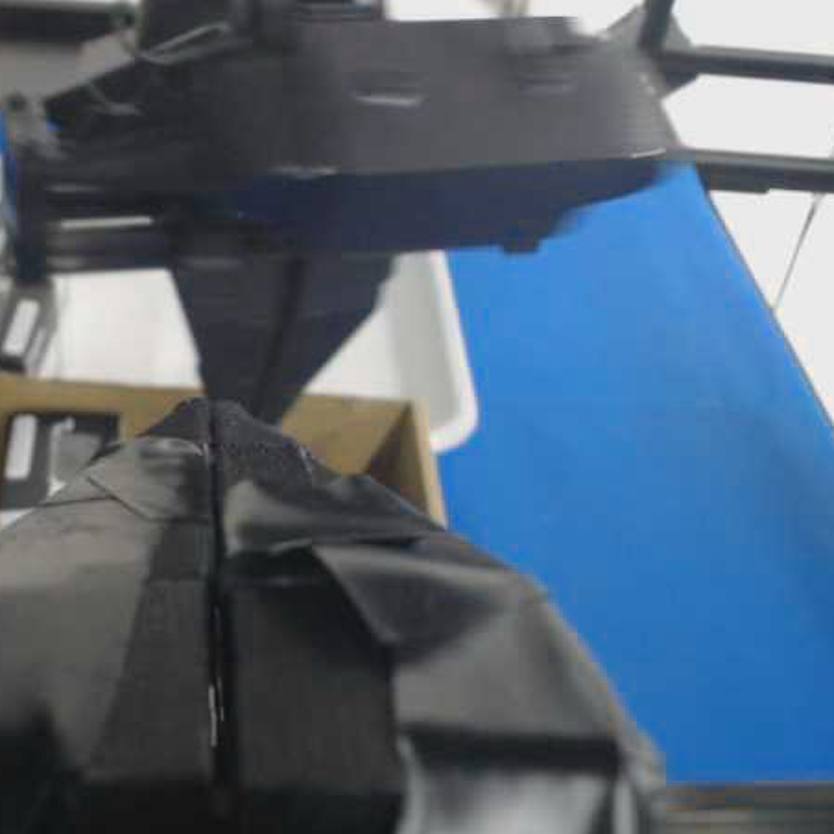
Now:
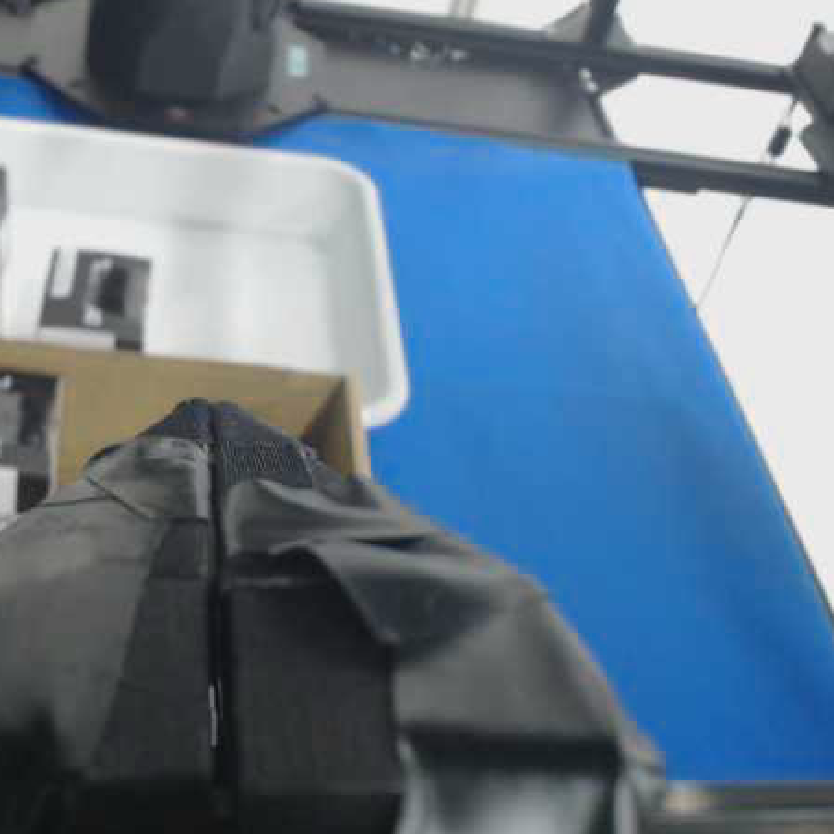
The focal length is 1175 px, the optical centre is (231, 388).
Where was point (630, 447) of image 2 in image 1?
[712, 461]
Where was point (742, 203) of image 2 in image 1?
[814, 201]
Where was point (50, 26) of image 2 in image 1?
[97, 62]
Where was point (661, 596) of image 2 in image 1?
[753, 616]
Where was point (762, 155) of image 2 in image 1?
[832, 150]
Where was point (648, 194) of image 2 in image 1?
[717, 198]
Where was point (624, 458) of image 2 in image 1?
[706, 472]
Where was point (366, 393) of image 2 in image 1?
[433, 418]
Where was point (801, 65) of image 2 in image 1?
out of view
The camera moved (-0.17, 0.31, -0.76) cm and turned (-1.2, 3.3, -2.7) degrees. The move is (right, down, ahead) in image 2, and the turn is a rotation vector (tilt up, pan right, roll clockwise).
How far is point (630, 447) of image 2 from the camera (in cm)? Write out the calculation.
In image 1: (712, 461)
Lens distortion: small
Corrected for the turn = (712, 461) rotated by (1.2, -3.3, 2.7) degrees = (631, 456)
Shift in y = 456 − 447 = 9 px, too small to triangulate
Depth ≈ 54.8 cm
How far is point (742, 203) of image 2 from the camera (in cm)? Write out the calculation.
In image 1: (814, 201)
Lens distortion: small
Corrected for the turn = (814, 201) rotated by (1.2, -3.3, 2.7) degrees = (742, 206)
Shift in y = 206 − 203 = 3 px, too small to triangulate
Depth ≈ 81.4 cm
